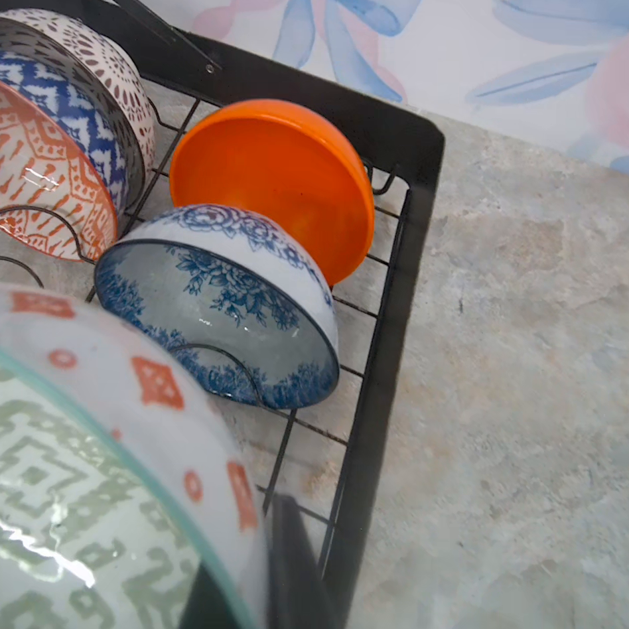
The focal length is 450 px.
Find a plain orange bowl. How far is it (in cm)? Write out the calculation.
Pixel: (265, 158)
Edge pixels: (190, 130), (373, 225)
Apparent span = sqrt((373 - 190)^2 + (225 - 130)^2) = 206 px
Real span: about 10.2 cm
Depth = focal length * real span / apparent span = 450 * 10.2 / 206 = 22.3 cm
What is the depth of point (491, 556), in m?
0.24
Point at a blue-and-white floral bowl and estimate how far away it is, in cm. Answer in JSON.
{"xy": [207, 275], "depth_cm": 24.7}
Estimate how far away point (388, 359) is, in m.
0.23
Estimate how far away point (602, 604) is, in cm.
23.7
